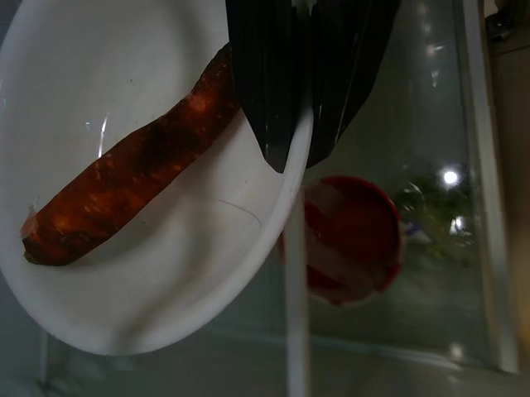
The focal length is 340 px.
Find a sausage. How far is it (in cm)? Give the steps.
Pixel: (96, 204)
Edge pixels: (119, 142), (162, 190)
Span in pixels = sqrt((162 - 119)**2 + (190 - 142)**2) = 64 px
Physical span ~ 2.5 cm
Distance from the camera = focal length * physical span / span in pixels = 340 * 2.5 / 64 = 13.3 cm
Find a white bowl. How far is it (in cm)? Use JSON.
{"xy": [93, 69], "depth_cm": 16.2}
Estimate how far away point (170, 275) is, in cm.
13.0
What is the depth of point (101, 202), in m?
0.127
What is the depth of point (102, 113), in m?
0.167
